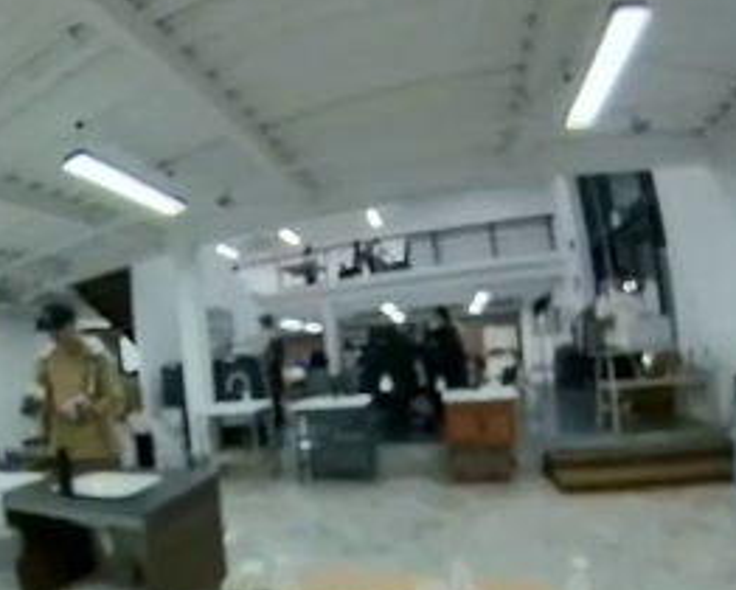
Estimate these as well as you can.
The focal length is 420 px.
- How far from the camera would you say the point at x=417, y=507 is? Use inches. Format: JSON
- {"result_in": 119.2}
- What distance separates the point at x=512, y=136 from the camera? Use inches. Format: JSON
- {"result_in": 151.0}
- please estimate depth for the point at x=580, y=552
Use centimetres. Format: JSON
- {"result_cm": 209.1}
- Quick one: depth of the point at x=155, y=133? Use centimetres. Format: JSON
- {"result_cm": 277.9}
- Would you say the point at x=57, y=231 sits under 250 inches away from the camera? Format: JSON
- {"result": true}
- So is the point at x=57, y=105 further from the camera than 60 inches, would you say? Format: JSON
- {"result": true}
